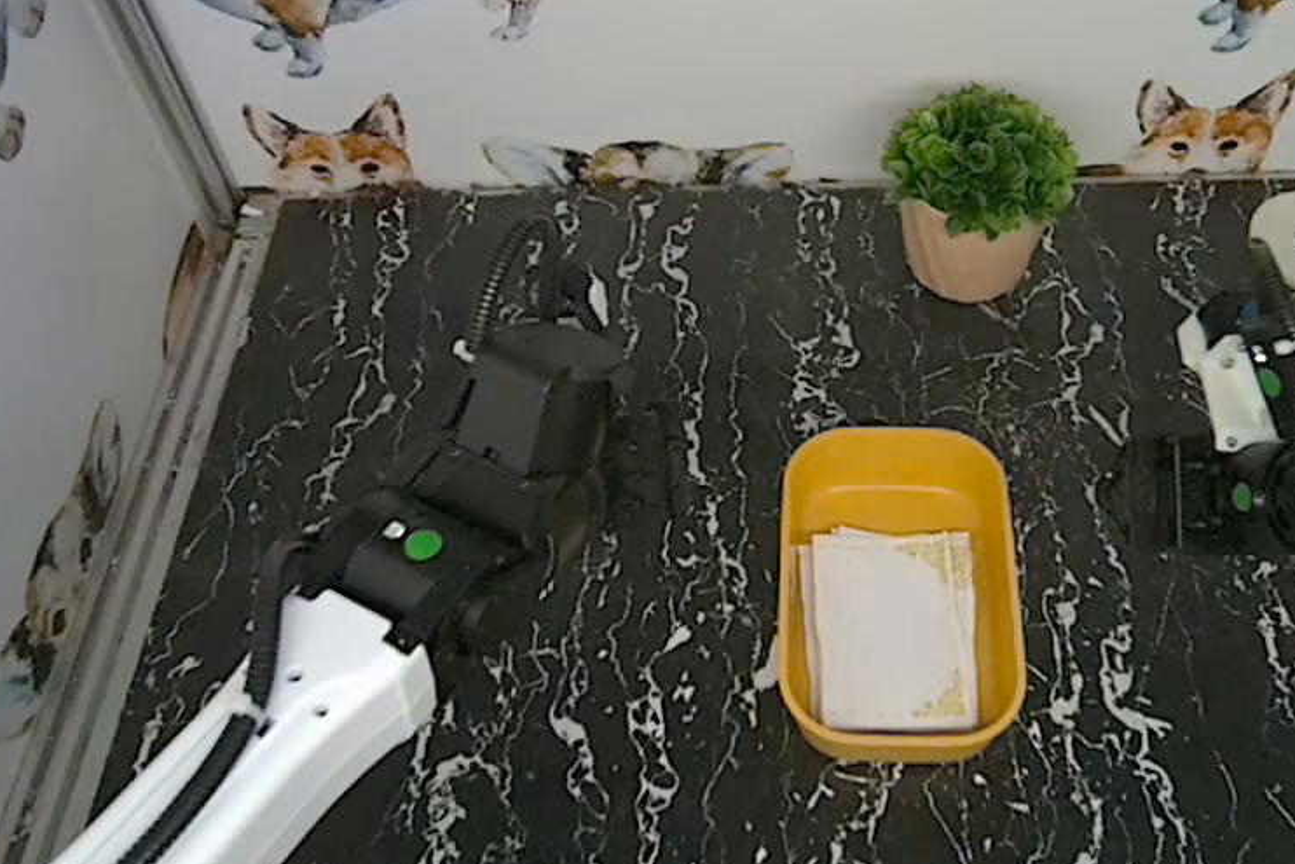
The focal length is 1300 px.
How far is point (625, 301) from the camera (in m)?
1.157
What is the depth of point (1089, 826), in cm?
86.5
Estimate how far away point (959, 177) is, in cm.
102.1
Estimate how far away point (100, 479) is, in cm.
105.5
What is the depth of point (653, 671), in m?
0.933
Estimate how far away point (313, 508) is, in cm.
102.6
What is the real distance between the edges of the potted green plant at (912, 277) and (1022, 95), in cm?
18.1
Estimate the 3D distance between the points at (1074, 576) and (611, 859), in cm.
38.6
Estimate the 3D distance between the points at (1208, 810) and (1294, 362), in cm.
39.8
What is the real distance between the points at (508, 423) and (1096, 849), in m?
0.525
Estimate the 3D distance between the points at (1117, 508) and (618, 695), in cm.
38.6
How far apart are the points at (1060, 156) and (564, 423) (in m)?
0.578
